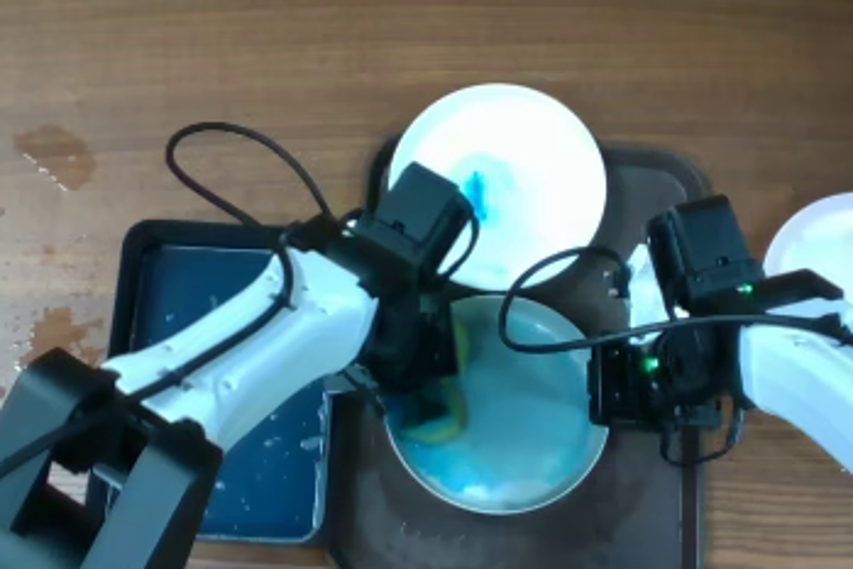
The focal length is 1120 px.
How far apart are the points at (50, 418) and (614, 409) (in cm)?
45.5
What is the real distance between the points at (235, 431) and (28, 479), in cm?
10.2
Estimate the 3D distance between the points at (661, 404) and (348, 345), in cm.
28.2
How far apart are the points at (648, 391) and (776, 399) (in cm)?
18.0
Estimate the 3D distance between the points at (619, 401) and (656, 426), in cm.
3.6
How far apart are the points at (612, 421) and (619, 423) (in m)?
0.007
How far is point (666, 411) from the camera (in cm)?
80.5
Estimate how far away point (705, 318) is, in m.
0.669
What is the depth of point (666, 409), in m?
0.801
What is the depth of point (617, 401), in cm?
81.1
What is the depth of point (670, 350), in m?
0.784
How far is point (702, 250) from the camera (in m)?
0.724
